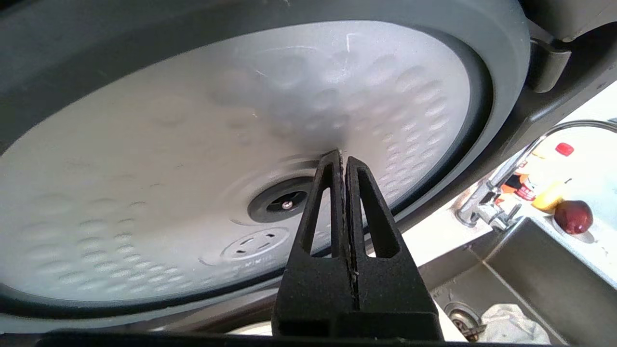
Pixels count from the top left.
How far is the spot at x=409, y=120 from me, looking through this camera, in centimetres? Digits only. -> 13.7
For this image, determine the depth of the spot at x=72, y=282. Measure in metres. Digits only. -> 0.141
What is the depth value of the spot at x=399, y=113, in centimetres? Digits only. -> 12.9
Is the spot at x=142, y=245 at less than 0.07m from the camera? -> no
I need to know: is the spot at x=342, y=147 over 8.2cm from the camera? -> yes
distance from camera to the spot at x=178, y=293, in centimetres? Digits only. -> 20.7
